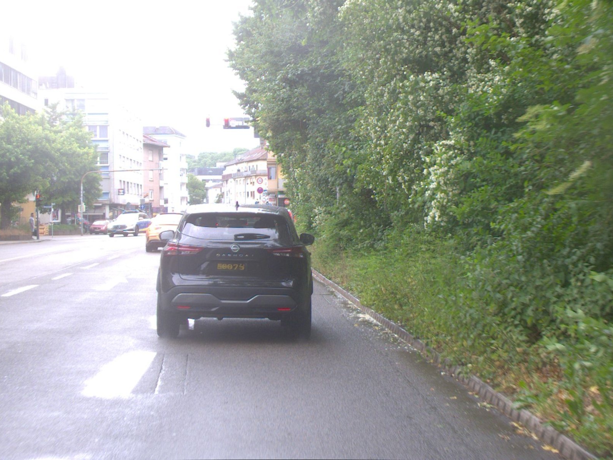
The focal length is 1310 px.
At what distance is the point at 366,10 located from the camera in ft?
51.1

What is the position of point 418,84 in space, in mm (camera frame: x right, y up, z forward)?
(1273, 1634, 14909)

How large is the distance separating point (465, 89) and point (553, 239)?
3946 mm

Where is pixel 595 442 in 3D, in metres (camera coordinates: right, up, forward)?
(1.63, -1.19, 7.43)

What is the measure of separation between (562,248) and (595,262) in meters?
0.70

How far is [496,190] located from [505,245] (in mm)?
606

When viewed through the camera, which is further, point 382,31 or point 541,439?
point 382,31

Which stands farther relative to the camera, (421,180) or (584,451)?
(421,180)

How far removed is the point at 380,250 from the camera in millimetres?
26997

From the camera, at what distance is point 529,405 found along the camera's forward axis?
370 inches

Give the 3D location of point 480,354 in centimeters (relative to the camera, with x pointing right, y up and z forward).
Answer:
(147, -104, 1109)

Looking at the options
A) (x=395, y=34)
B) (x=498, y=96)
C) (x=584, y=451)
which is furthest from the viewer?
(x=395, y=34)

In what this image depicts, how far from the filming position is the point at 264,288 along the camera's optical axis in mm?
14405

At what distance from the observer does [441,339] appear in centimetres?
1344

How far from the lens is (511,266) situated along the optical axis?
11566 millimetres

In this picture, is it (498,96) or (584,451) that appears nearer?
(584,451)

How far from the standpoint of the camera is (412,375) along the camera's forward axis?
40.8 ft

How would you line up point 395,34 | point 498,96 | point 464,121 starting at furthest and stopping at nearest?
point 395,34, point 464,121, point 498,96

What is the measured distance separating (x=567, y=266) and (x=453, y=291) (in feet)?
10.7

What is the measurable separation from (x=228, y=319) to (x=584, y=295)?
16.1 feet

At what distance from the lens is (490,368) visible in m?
11.3

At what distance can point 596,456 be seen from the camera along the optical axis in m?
7.84

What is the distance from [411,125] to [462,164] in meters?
1.72
